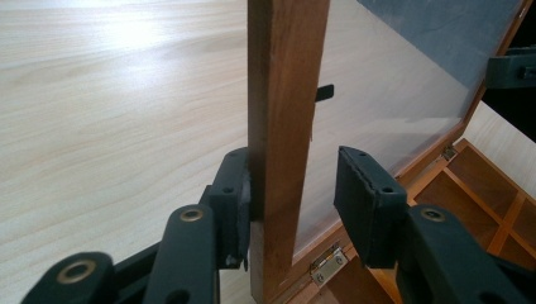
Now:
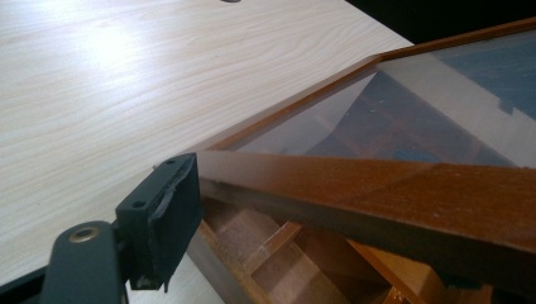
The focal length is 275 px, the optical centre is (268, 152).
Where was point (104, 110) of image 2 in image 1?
[171, 173]
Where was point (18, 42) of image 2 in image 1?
[79, 75]
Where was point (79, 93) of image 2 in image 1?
[143, 147]
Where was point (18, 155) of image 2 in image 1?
[78, 234]
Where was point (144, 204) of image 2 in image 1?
on the gripper
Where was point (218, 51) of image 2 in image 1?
hidden
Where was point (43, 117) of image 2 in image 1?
[105, 179]
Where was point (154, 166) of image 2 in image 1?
hidden
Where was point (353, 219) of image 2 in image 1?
on the gripper
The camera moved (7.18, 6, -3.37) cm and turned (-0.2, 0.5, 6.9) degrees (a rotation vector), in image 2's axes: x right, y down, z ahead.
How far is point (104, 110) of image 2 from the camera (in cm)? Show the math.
Same point in image 1: (171, 173)
Lens distortion: small
With the camera's turn undone = (171, 173) rotated by (0.2, -0.5, -6.9) degrees = (172, 184)
Parallax in y = 184 - 110 = 74 px
Pixels from centre = 184 - 152 = 32 px
Depth = (focal length * move down - pixels from centre * move ahead) / parallax = (275 * 6 - 32 * (-3.37)) / 74 = (1650 - (-107.84)) / 74 = 1757.84 / 74 = 23.8 cm
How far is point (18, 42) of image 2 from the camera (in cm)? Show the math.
Same point in image 1: (79, 75)
Lens distortion: small
With the camera's turn undone = (79, 75) rotated by (0.2, -0.5, -6.9) degrees = (67, 97)
Parallax in y = 97 - 42 = 55 px
Pixels from centre = 97 - 152 = -55 px
Depth = (focal length * move down - pixels from centre * move ahead) / parallax = (275 * 6 - (-55) * (-3.37)) / 55 = (1650 - 185.35) / 55 = 1464.65 / 55 = 26.6 cm
